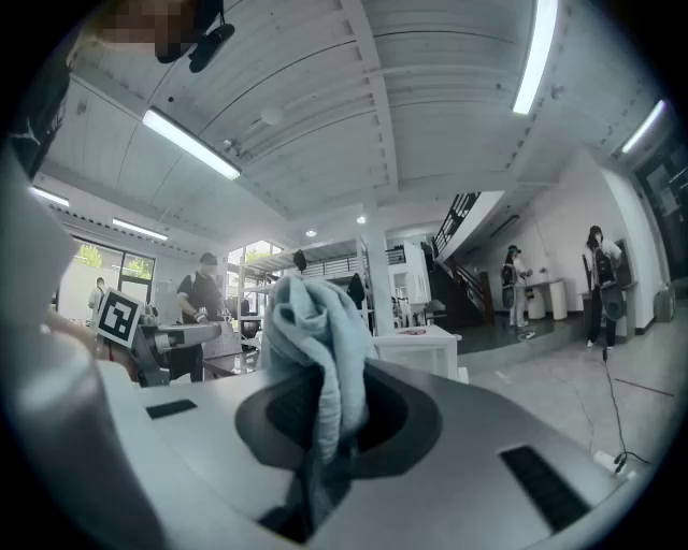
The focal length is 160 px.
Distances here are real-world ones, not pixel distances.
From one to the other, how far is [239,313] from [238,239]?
2.10 metres

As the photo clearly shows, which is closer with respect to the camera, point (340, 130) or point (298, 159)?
point (340, 130)

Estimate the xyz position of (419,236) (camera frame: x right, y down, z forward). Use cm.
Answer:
(363.3, -197.6, 754.2)

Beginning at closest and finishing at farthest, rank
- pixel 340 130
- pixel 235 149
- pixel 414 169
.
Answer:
pixel 235 149, pixel 340 130, pixel 414 169

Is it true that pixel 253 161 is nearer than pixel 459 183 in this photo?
Yes

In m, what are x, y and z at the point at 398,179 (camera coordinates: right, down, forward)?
(0.813, -1.527, 2.273)

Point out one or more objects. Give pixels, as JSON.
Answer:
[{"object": "cloth", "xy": [313, 353]}]

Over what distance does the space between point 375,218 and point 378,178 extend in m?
0.65

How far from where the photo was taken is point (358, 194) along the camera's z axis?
8.011 feet

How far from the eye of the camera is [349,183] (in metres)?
2.30

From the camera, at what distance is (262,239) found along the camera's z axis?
10.511ft

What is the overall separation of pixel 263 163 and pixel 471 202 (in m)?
4.94

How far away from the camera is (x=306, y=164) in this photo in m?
1.88

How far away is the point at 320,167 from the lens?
1.94 meters

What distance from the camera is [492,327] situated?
115.11 inches

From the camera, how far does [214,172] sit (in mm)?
1627

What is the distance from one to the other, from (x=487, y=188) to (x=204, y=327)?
3371 millimetres

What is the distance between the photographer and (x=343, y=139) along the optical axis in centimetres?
155.1
